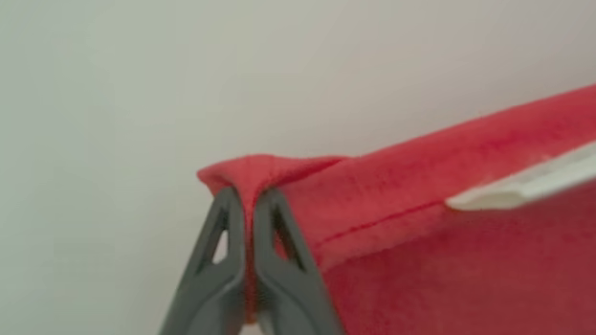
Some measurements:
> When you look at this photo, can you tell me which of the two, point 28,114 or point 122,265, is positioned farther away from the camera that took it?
point 122,265
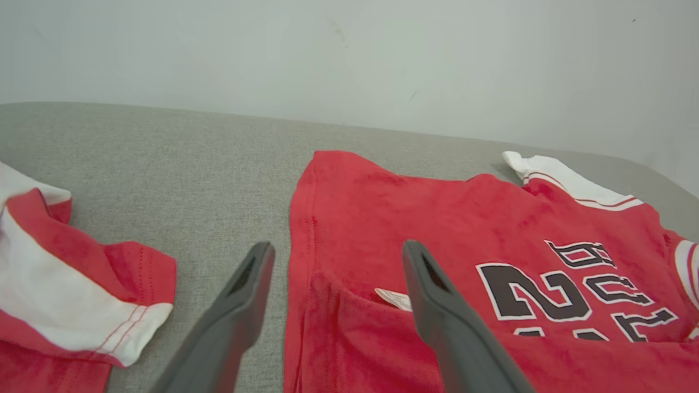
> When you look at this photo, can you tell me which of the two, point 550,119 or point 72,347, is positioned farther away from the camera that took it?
point 550,119
